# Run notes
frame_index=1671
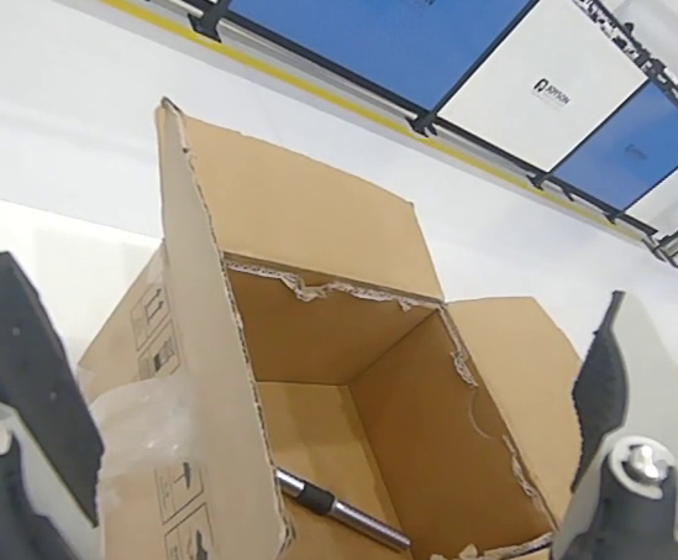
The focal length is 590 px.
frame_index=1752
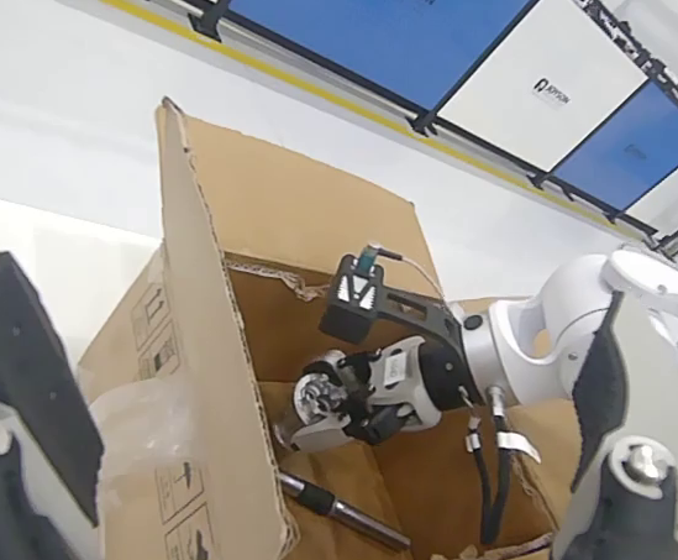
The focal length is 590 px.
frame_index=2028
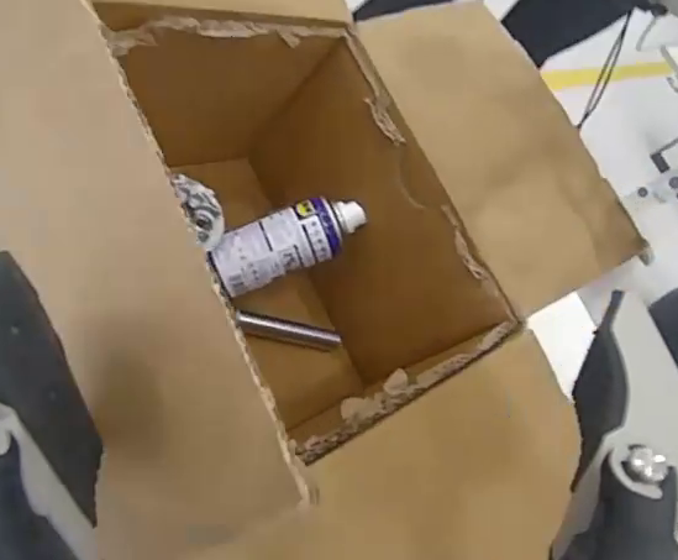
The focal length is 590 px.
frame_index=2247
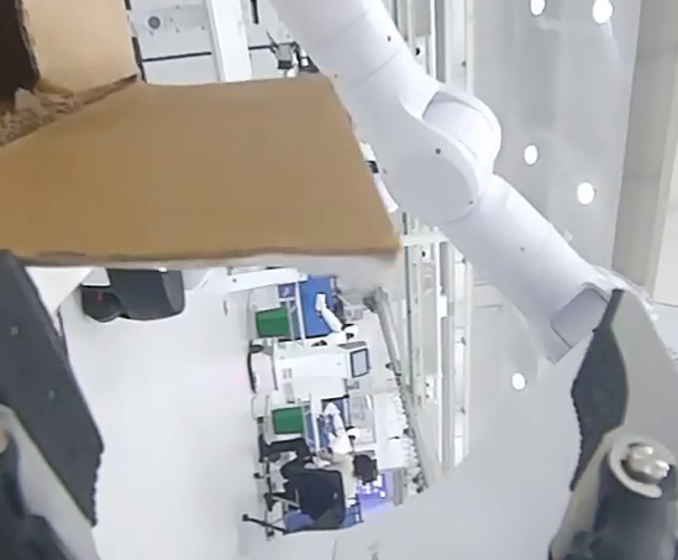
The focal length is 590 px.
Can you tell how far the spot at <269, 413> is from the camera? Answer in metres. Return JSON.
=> {"result_m": 6.35}
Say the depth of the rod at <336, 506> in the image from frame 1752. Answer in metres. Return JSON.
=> {"result_m": 0.52}
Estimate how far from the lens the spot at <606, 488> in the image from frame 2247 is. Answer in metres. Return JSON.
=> {"result_m": 0.08}
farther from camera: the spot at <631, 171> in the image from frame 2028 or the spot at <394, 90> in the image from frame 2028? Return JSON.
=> {"result": "spot at <631, 171> in the image from frame 2028"}
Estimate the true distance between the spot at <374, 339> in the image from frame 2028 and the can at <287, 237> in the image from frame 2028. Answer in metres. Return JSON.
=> {"result_m": 0.11}
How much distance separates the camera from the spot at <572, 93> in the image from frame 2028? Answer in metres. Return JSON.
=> {"result_m": 2.61}
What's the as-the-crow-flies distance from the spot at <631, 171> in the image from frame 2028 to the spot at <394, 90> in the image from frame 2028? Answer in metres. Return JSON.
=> {"result_m": 2.52}
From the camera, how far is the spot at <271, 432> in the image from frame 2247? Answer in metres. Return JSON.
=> {"result_m": 6.34}
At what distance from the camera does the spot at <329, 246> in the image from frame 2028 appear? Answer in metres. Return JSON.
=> {"result_m": 0.41}
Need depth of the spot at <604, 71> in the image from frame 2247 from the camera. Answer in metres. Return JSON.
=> {"result_m": 6.17}
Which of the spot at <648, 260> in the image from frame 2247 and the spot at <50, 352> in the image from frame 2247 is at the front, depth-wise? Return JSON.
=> {"result": "spot at <50, 352> in the image from frame 2247"}
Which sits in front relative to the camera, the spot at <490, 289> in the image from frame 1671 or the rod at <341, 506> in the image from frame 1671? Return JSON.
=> {"result": "rod at <341, 506> in the image from frame 1671"}
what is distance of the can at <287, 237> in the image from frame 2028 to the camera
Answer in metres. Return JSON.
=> {"result_m": 0.40}
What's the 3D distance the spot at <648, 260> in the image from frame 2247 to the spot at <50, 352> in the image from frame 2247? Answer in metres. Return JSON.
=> {"result_m": 6.88}
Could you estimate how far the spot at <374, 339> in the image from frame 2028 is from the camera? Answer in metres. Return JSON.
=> {"result_m": 0.45}
